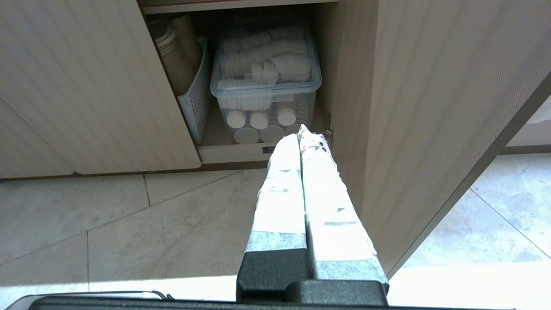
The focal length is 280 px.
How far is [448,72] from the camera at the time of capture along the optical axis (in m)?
0.286

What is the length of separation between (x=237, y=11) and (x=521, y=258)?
117.4 centimetres

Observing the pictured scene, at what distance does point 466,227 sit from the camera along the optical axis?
30.77 inches

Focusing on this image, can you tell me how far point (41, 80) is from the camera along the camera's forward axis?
63.8 cm

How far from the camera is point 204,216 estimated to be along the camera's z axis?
2.769 feet

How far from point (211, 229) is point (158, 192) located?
0.243 m

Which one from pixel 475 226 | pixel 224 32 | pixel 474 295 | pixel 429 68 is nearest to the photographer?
pixel 429 68

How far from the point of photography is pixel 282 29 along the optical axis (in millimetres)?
954

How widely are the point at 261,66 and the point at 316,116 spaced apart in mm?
232

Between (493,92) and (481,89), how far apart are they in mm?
12

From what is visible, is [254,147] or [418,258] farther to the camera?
[254,147]

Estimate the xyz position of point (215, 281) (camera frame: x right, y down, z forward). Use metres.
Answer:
(-0.160, 0.324, 0.715)

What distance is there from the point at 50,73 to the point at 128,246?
0.485 m

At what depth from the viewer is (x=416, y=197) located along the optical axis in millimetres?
384

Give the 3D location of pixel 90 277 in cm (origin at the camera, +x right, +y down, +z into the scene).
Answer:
(-50.2, 32.7, 73.9)

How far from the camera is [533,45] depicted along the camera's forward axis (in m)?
0.197

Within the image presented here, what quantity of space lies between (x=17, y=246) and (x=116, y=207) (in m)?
0.282

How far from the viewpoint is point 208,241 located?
0.789m

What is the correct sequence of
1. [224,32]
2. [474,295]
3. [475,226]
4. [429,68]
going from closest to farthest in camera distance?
[429,68] → [474,295] → [475,226] → [224,32]

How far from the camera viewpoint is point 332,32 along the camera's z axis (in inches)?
26.95

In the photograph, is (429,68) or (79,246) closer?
(429,68)

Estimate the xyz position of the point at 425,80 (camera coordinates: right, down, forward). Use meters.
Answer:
(0.176, -0.090, 0.327)

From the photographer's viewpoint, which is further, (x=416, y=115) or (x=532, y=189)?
(x=532, y=189)
